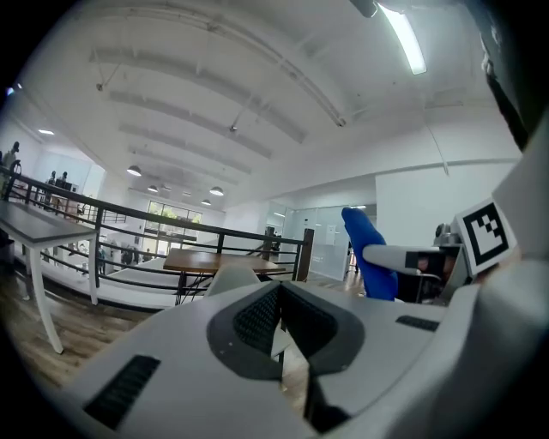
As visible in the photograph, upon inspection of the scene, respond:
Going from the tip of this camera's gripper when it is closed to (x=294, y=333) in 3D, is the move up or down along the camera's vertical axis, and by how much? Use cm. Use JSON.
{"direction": "down", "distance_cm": 3.7}

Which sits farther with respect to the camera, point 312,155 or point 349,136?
point 312,155

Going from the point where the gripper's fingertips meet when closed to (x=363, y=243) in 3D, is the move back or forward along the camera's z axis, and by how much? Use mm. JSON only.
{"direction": "forward", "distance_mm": 50}

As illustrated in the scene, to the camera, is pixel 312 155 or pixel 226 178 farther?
pixel 226 178

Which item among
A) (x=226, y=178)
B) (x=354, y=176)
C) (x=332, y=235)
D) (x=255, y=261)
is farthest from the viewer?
(x=226, y=178)

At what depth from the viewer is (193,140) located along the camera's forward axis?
10.729 feet

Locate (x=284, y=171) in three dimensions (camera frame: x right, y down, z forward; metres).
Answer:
(0.208, -1.275, 3.378)

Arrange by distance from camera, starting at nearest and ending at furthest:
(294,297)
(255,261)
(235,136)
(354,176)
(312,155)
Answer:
(294,297) < (255,261) < (354,176) < (312,155) < (235,136)

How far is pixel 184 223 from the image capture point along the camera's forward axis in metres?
1.18

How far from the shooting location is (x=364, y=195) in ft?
10.54

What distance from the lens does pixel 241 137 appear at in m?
3.32

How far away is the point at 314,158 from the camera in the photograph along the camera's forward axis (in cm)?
263.7

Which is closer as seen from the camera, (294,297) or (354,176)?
(294,297)

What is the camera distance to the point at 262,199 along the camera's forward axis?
4.05 m

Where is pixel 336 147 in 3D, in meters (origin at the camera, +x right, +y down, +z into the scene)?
(1.172, -1.392, 2.215)

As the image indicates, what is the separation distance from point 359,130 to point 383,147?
64.7 cm

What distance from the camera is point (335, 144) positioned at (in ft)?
7.36

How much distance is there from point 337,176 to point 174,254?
2498 millimetres

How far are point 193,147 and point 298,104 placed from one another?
3.58 m

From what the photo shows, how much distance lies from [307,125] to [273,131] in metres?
0.88

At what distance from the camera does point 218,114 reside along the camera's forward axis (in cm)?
250.1

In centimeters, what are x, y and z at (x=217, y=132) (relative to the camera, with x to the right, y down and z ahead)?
(-159.9, -234.4, 294.2)

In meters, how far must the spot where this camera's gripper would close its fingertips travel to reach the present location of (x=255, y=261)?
1.23

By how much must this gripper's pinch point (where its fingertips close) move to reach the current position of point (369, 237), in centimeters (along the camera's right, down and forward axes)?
(12.1, -2.7, 4.8)

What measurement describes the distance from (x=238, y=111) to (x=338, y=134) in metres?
2.26

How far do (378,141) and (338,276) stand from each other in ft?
11.91

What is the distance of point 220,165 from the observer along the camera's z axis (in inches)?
179.44
